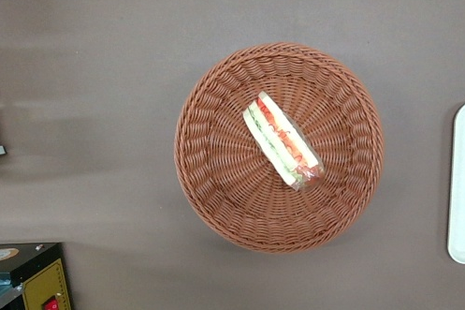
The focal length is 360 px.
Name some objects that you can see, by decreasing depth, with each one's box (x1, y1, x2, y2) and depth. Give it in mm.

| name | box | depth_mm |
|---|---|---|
| brown wicker basket | [175, 43, 384, 253] | 558 |
| wrapped sandwich | [243, 92, 325, 191] | 459 |

